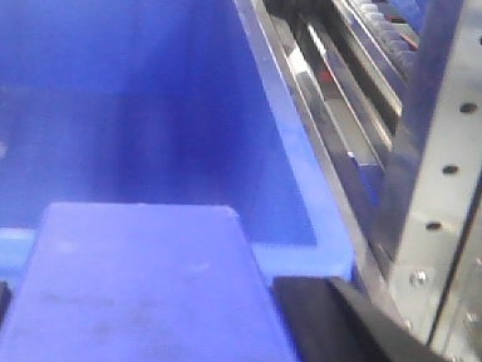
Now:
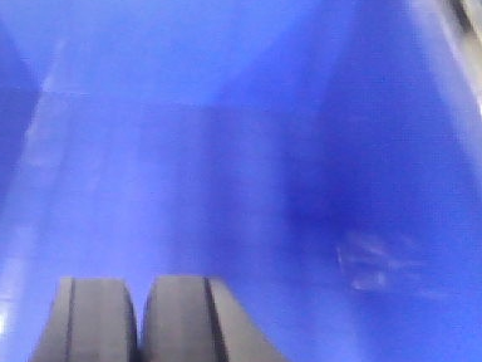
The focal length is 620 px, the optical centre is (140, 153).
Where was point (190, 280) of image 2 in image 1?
moved
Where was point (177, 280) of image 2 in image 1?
moved
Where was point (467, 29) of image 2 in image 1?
[313, 63]
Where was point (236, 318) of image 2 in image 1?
on the gripper
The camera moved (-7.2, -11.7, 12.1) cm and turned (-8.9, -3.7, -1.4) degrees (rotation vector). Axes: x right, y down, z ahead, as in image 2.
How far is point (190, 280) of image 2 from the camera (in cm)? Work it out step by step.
Same point in image 1: it moved, so can't triangulate
Depth by eye ≈ 11.5 cm
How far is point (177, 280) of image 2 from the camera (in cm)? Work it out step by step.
Same point in image 1: it moved, so can't triangulate
Depth by eye ≈ 11.7 cm
